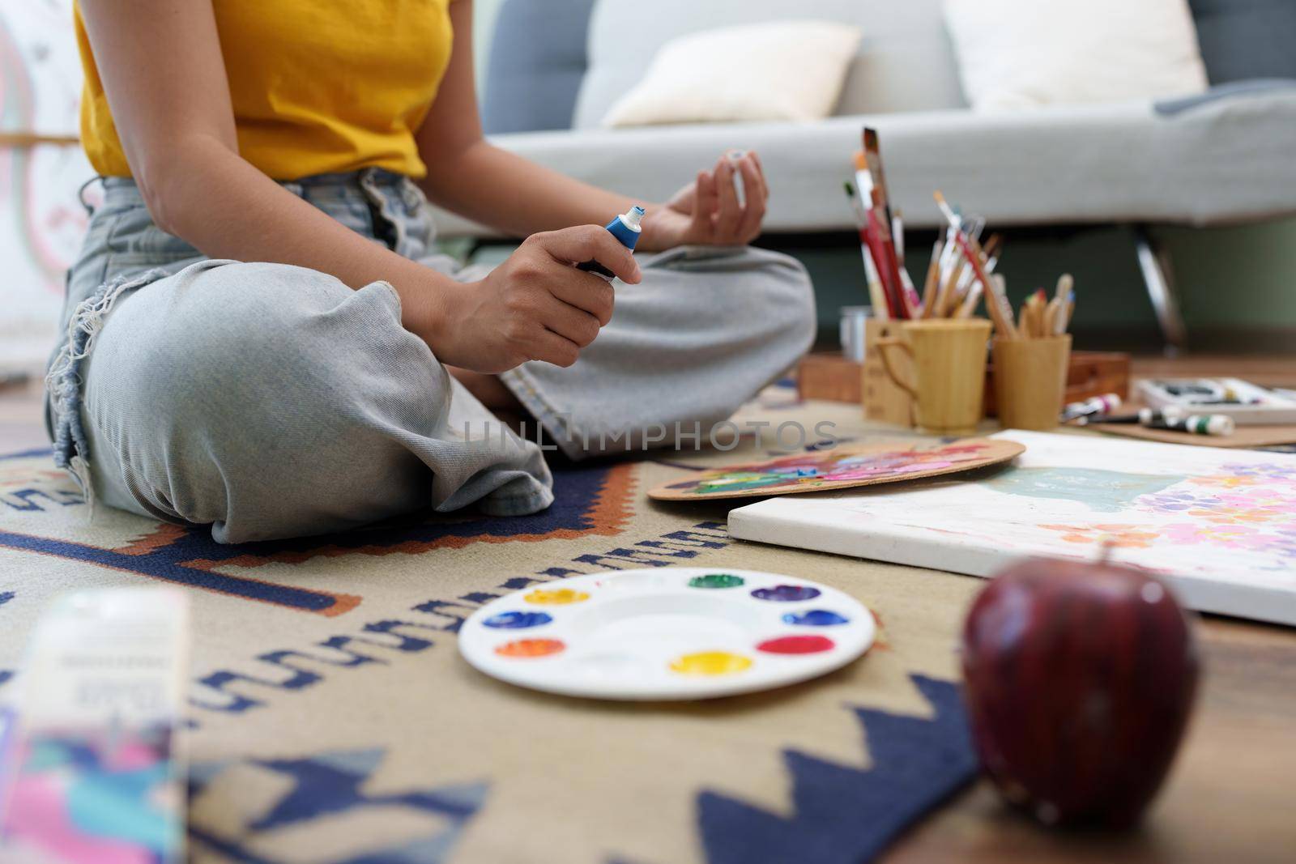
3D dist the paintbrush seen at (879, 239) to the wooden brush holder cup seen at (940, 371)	0.12 m
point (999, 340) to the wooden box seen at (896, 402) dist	0.10 m
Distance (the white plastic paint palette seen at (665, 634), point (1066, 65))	1.26 m
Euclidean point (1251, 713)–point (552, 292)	0.42 m
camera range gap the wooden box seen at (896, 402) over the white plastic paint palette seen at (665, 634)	0.53 m
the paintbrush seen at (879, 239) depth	1.29 m
